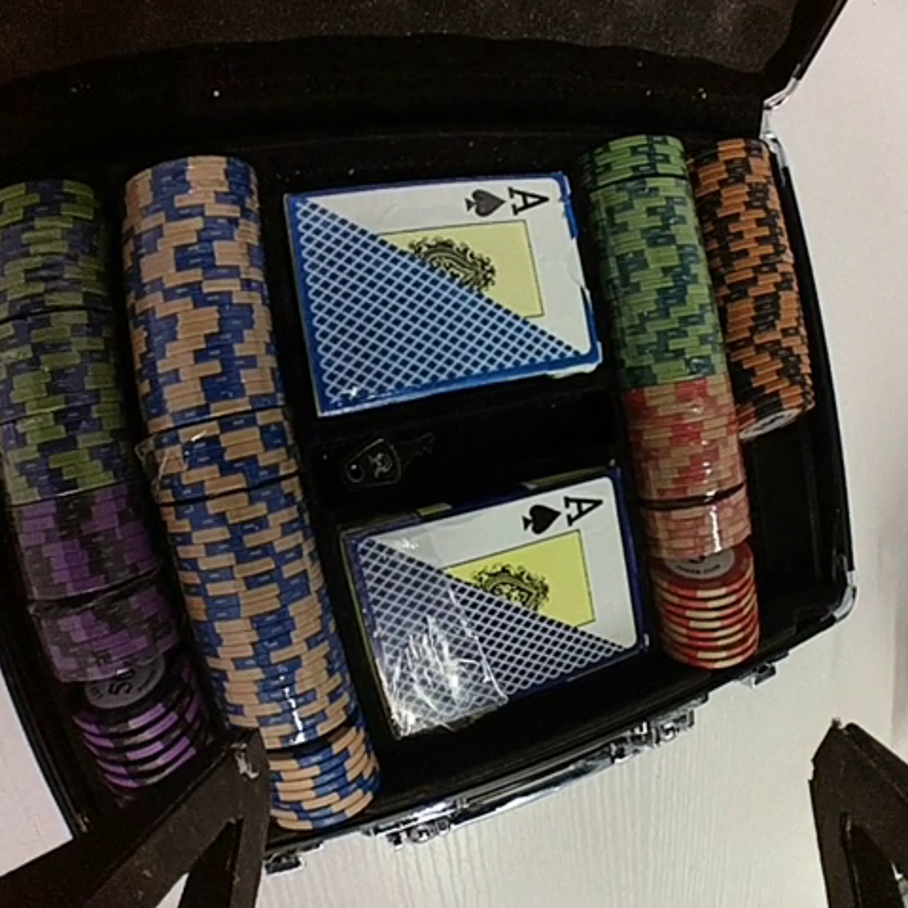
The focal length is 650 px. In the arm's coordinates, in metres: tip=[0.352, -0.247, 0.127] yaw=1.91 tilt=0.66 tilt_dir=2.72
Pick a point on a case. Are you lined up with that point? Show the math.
Case: at (320, 93)
Spot straight below the gripper: (389, 634)
Error right in the image: about -0.027 m
Error up in the image: about 0.153 m
Image right, in the arm's axes = (cos(yaw), sin(yaw)) = (cos(1.91), sin(1.91)) = (-0.333, 0.943)
Image up, in the arm's axes = (-sin(yaw), cos(yaw)) = (-0.943, -0.333)
Move = error right * image right + error up * image up = -0.027 * (-0.333, 0.943) + 0.153 * (-0.943, -0.333) = (-0.135, -0.076) m
Goal = tip + move = (0.352, -0.247) + (-0.135, -0.076) = (0.217, -0.323) m
Distance to move = sqrt((-0.135)^2 + (-0.076)^2) = 0.155 m
Lined up (within 0.02 m)? 0.155 >= 0.02, so no
